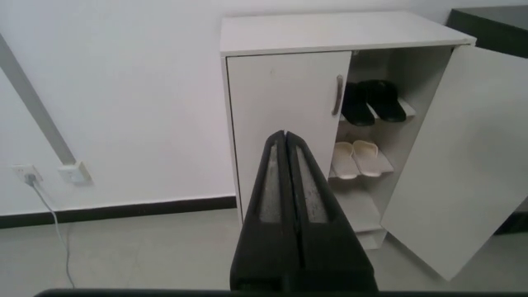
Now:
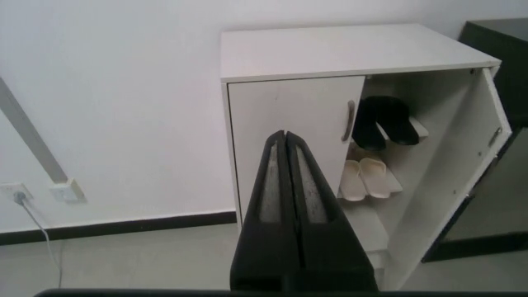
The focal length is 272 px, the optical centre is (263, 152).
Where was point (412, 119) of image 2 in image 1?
[400, 100]
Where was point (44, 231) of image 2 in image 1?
[54, 213]
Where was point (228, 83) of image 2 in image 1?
[227, 57]
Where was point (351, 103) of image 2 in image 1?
[339, 78]
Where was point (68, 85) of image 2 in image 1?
[78, 69]
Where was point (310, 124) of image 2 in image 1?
[303, 97]
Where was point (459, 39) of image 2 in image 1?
[445, 24]
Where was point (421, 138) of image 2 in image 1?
[408, 117]
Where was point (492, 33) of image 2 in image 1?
[474, 18]
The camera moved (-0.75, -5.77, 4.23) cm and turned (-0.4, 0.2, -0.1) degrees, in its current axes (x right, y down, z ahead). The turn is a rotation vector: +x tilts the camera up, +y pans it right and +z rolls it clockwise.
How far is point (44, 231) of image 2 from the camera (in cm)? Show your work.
Match in image 1: (54, 213)
Lens distortion: small
With the camera's turn undone = (54, 213) rotated by (0.4, -0.2, 0.1) degrees = (53, 211)
Disparity in y = 211 - 231 = -20 px
Pixels from centre = 211 - 152 = 59 px
Depth = (focal length · move down - pixels from centre · move ahead) / disparity = (272 · (-5.77) - 59 · 4.23) / (-20) = (-1569.44 - 249.57) / (-20) = -1819.01 / (-20) = 91.0 cm
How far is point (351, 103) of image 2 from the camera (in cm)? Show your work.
Match in image 1: (339, 78)
Lens distortion: small
With the camera's turn undone = (339, 78) rotated by (0.4, -0.2, 0.1) degrees = (338, 76)
Disparity in y = 76 - 103 = -27 px
Pixels from centre = 76 - 152 = -76 px
Depth = (focal length · move down - pixels from centre · move ahead) / disparity = (272 · (-5.77) - (-76) · 4.23) / (-27) = (-1569.44 - (-321.48)) / (-27) = -1247.96 / (-27) = 46.2 cm
